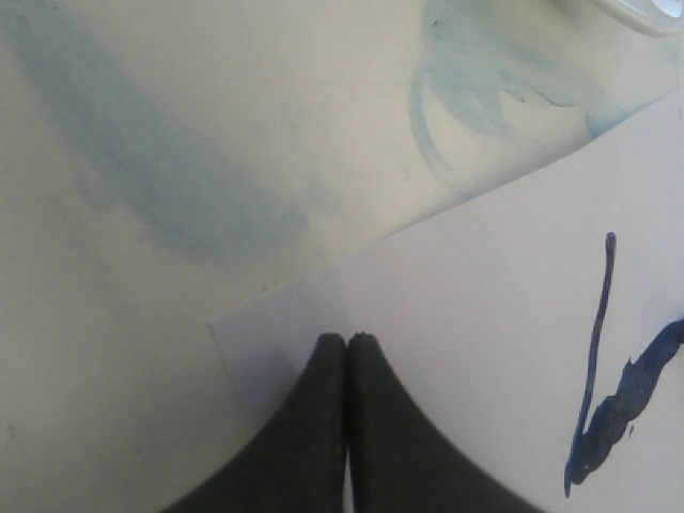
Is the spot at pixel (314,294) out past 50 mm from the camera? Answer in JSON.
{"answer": true}
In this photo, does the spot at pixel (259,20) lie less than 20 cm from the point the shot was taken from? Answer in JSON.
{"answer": true}
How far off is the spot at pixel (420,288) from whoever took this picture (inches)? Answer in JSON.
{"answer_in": 5.7}
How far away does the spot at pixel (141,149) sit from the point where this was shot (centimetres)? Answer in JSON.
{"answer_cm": 10.6}
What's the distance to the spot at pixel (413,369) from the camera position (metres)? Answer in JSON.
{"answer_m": 0.137}
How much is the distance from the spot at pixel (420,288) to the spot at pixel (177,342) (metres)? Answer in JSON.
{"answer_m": 0.067}
